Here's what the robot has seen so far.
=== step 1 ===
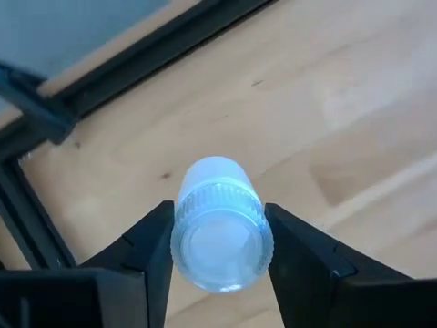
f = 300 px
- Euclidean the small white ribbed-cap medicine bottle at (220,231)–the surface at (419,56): 21.0cm
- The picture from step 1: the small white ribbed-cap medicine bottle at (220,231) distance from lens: 8.4cm
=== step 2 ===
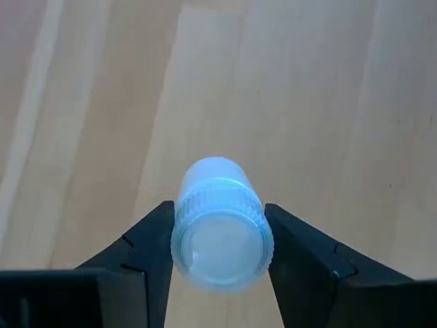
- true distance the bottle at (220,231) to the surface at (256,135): 14.1cm
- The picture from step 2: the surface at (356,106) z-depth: 22.5cm
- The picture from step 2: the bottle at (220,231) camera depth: 8.4cm
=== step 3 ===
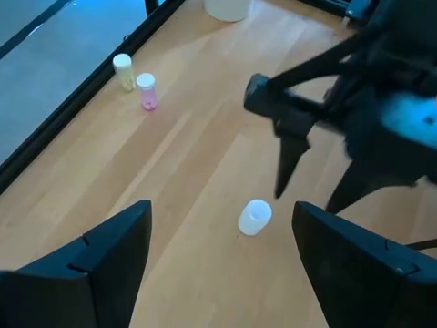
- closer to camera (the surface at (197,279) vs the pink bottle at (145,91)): the surface at (197,279)
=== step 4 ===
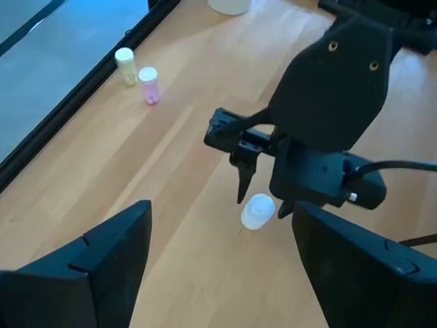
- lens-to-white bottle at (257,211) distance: 35.3cm
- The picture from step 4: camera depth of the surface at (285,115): 19.7cm
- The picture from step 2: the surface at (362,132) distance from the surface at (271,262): 17.0cm
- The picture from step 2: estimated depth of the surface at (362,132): 22.5cm
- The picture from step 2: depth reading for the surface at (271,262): 9.2cm
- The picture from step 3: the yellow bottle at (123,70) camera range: 44.9cm
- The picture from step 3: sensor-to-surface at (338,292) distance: 8.2cm
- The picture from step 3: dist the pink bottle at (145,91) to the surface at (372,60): 31.6cm
